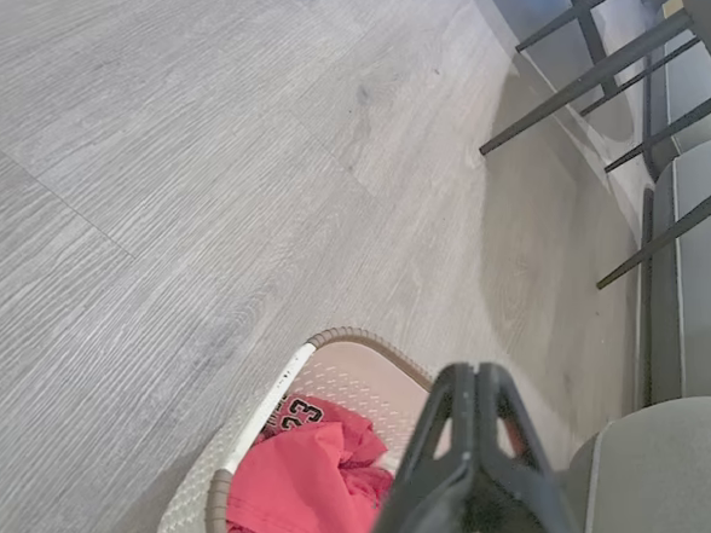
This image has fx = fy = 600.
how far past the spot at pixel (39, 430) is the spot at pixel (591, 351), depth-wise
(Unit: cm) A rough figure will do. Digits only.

56

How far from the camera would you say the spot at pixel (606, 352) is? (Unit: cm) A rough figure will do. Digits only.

106

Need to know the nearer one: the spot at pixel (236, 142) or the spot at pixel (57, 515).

spot at pixel (57, 515)

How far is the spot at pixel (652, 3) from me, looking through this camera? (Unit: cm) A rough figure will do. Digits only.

225

